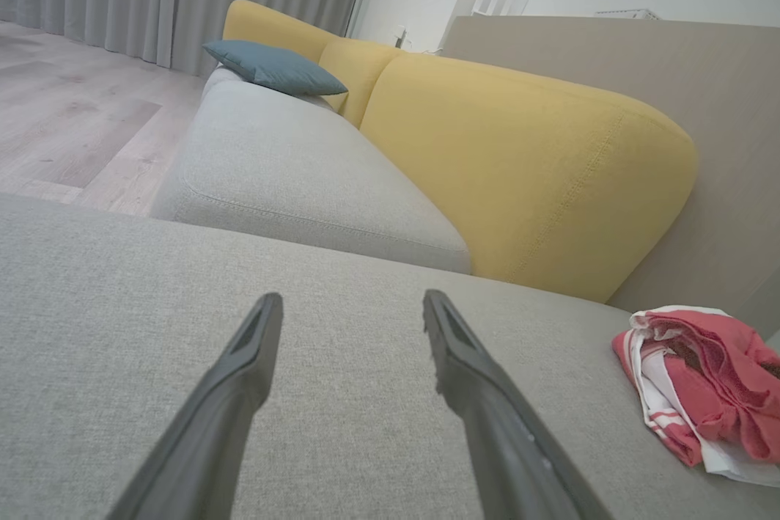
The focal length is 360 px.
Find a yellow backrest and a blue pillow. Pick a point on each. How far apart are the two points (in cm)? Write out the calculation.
Yellow backrest: pixel (526, 160), depth ≈ 66.6 cm
Blue pillow: pixel (273, 65), depth ≈ 143.9 cm
Gap in the image plane ≈ 89.8 cm
Depth gap = 143.9 - 66.6 = 77.3 cm
Distance = √(gap in the image plane² + depth gap²) = √(89.8² + 77.3²) = 118.5 cm
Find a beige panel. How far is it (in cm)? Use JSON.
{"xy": [724, 80], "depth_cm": 64.7}
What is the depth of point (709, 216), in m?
0.645
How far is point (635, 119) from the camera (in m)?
0.558
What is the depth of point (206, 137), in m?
0.663
